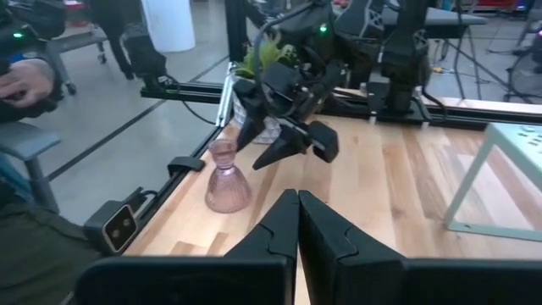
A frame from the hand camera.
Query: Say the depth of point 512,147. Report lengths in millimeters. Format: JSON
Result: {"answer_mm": 242}
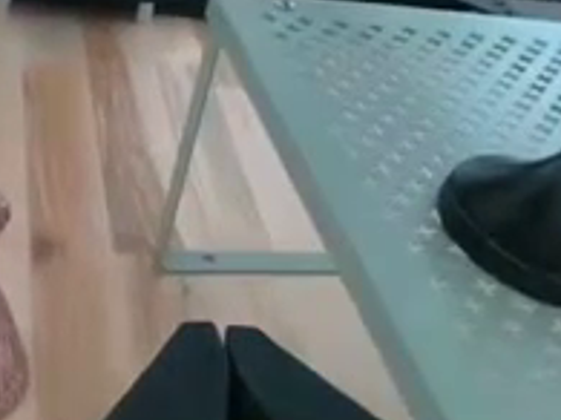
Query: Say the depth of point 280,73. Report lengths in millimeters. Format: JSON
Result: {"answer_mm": 346}
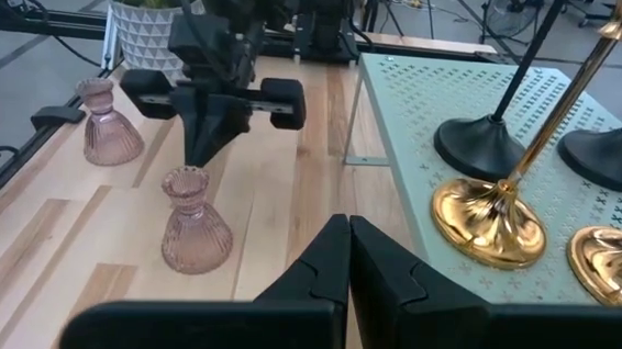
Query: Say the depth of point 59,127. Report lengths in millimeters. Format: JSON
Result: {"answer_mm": 475}
